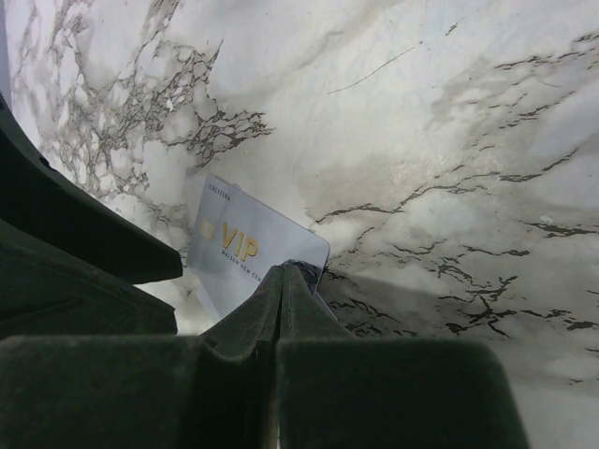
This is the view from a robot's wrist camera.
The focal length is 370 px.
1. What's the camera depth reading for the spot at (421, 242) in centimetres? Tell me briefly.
In this image, the depth of the spot at (421, 242) is roughly 11.7 centimeters.
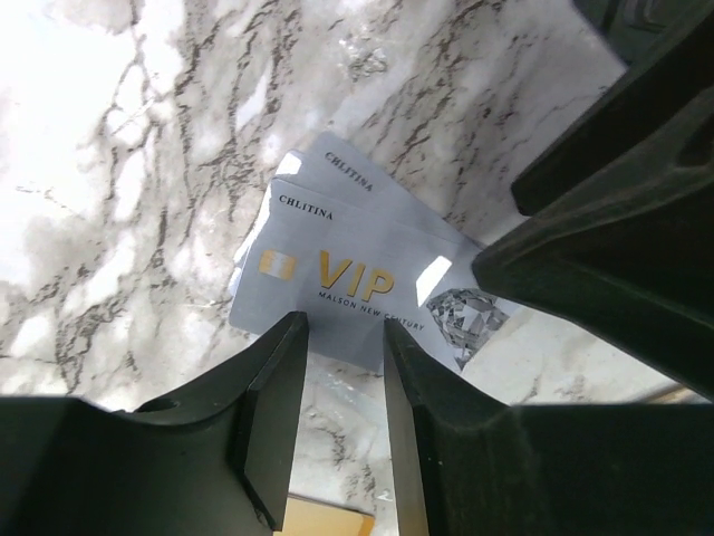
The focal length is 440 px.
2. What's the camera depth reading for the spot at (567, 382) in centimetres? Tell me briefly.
In this image, the depth of the spot at (567, 382) is roughly 16.6 centimeters.
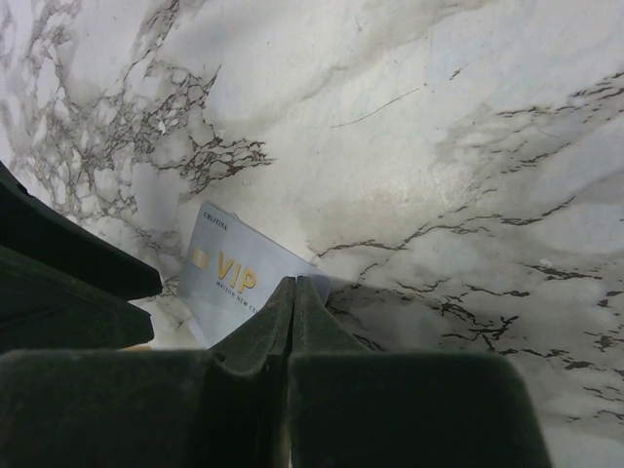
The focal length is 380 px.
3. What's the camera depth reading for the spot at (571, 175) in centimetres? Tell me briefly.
In this image, the depth of the spot at (571, 175) is roughly 9.6 centimeters.
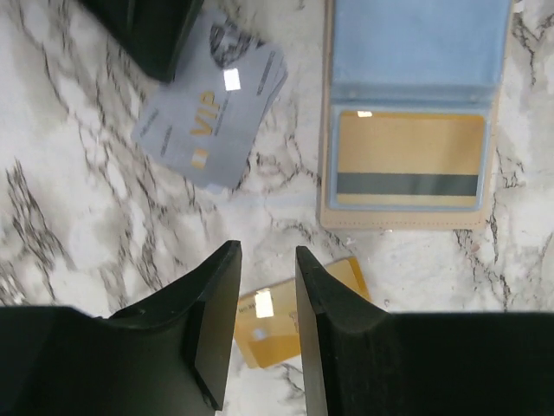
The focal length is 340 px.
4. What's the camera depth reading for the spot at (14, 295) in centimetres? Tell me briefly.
In this image, the depth of the spot at (14, 295) is roughly 22.6 centimeters.
